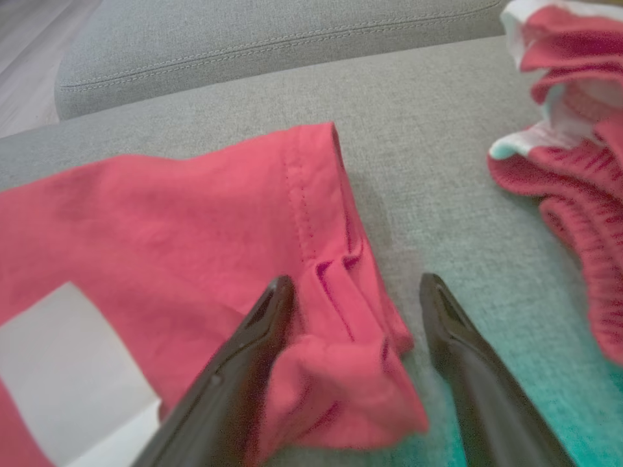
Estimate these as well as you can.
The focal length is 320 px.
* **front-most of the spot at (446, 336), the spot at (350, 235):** The spot at (446, 336)
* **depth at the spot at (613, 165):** 0.07 m
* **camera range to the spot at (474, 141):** 0.13 m
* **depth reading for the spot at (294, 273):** 0.10 m
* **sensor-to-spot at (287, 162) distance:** 0.11 m
